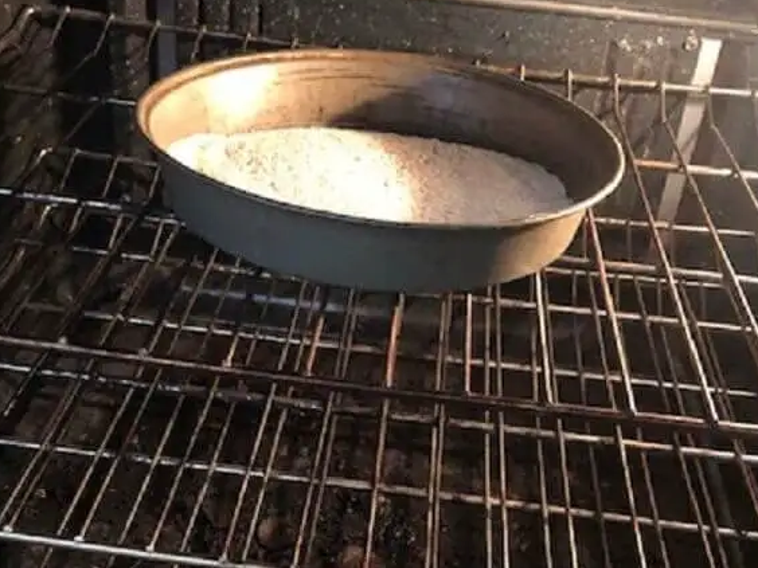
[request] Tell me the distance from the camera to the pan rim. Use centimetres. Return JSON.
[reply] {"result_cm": 88.6}
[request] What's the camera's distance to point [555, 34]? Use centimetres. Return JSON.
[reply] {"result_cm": 93.7}
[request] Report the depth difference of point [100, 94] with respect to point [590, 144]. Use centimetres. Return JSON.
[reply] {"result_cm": 12.8}
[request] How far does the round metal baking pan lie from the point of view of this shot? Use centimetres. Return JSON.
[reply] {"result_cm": 89.5}
